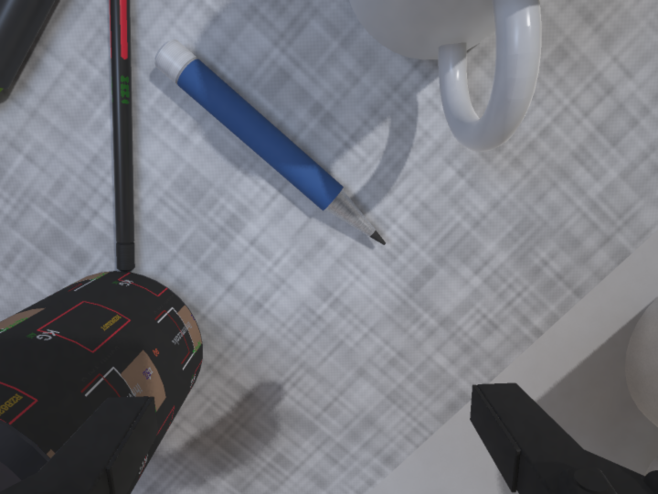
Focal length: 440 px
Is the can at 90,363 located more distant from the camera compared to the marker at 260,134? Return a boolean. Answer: False
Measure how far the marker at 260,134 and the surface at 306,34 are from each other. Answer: About 4.6 centimetres
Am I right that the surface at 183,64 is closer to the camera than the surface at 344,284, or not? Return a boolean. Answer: True
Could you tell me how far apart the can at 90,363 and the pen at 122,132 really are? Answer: About 9.7 centimetres
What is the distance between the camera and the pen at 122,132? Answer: About 18.2 centimetres
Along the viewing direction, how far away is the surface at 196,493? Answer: About 23.0 centimetres
